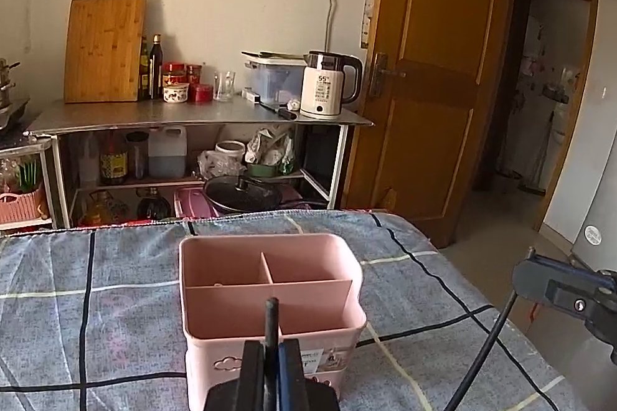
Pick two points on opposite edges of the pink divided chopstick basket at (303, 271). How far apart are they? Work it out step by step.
Actual size ≈ 15.4 cm
Opposite edges: (183, 327), (364, 313)
Size in pixels = √((364 - 183)² + (327 - 313)²) = 182 px
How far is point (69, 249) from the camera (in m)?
0.522
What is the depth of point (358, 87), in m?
1.251
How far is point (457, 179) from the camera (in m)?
1.816
